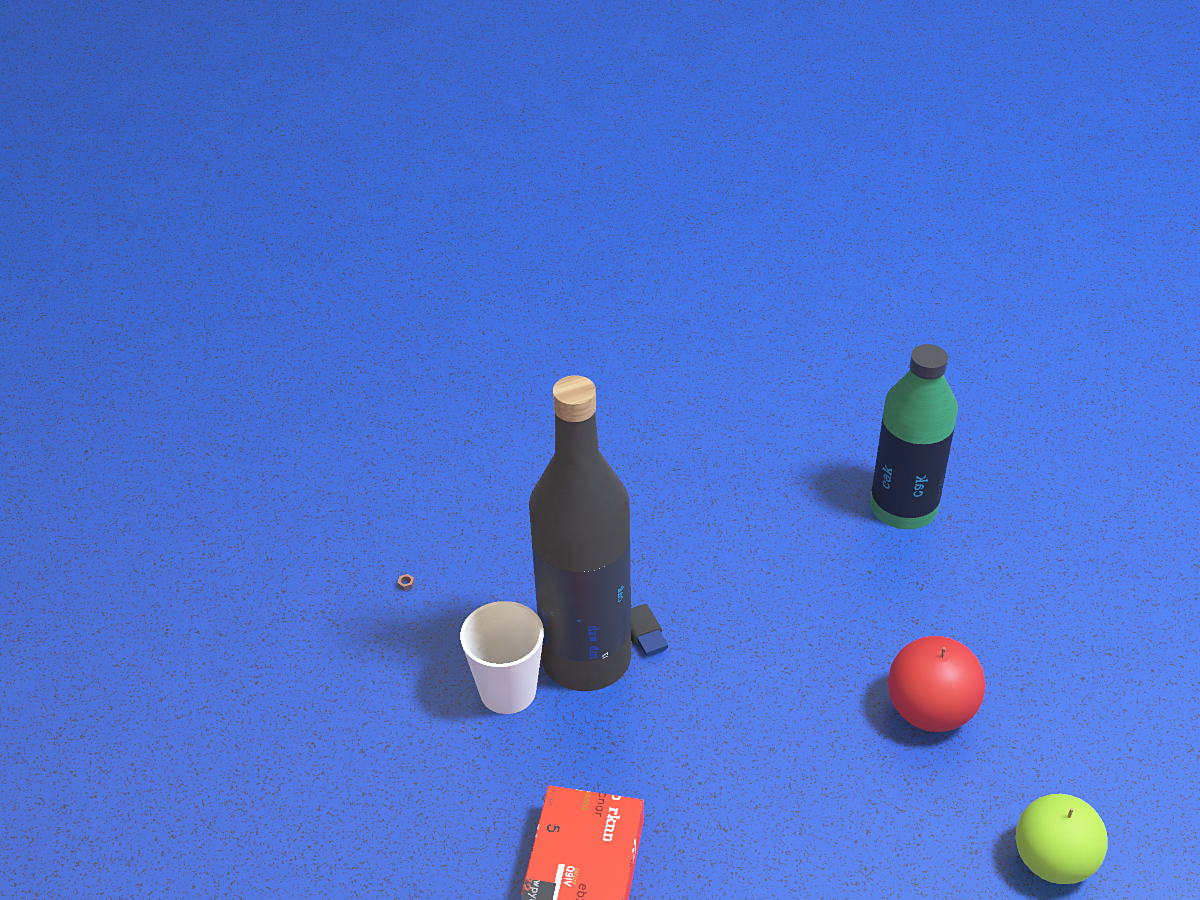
1. Using depth, how far is the plug at pixel (647, 630) from the bottle at pixel (914, 442) in meters?
0.28m
2. Report the depth value at the plug at pixel (647, 630). (Unit: meters)
1.30m
3. Could you estimate how far the bottle at pixel (914, 442) is from the camera in meters?
1.31m
4. Range to point (607, 644) in meters?
1.23m
5. Distance of the cup at pixel (502, 644) from the lens in meters?
1.26m
6. what depth is point (636, 570) at
(Unit: meters)
1.36m
7. Which of point (525, 560) and point (593, 878) is at the front, depth-wise?
Point (593, 878)
8. How far does point (636, 570) sit from the cup at pixel (502, 644) in meters?
0.16m
